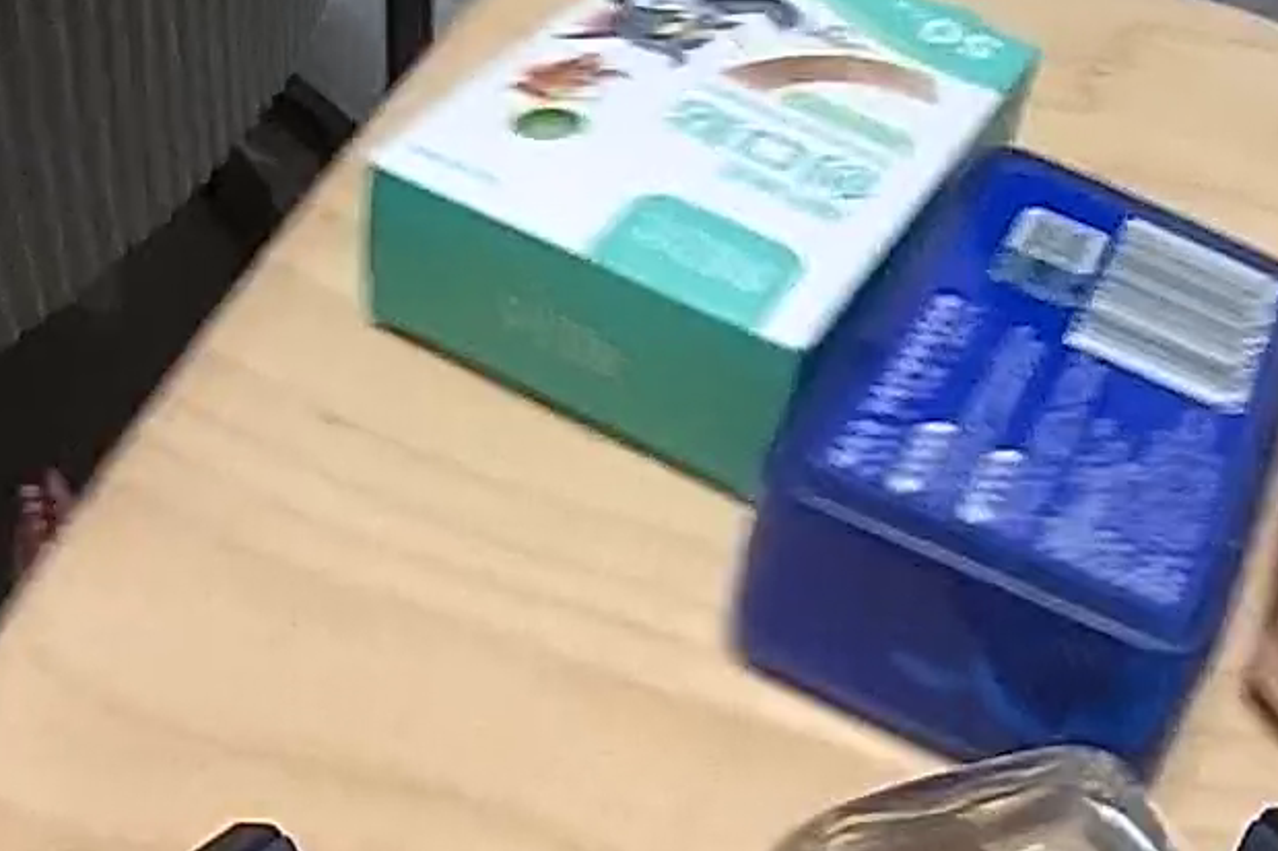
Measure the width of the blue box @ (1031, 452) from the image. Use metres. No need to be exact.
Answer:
0.06 m, roughly.
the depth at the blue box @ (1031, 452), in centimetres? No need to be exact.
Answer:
It's about 18 cm away.
